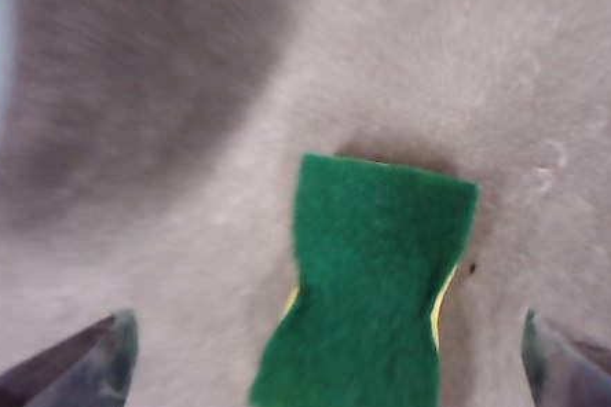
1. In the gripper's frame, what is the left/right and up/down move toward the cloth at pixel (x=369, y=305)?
1.4 centimetres right and 4.3 centimetres down.
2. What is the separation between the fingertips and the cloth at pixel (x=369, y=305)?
9.4 centimetres.
